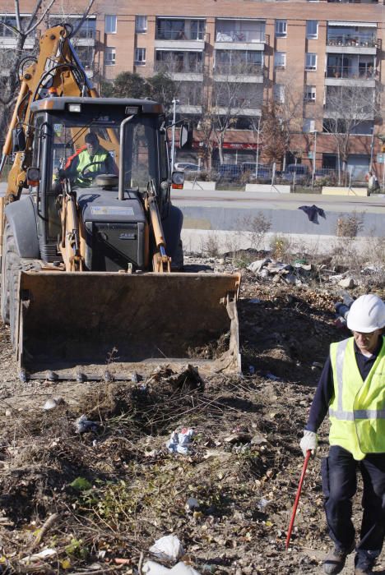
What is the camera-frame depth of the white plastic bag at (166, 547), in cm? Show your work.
Edges: (149, 549), (183, 549)
Actual span parallel to the image plane ≈ 19.4 cm
Span in pixels = 183 - 149 = 34 px
Focal length ≈ 1350 px
Depth = focal length * actual span / span in pixels = 1350 * 19.4 / 34 = 770.3 cm
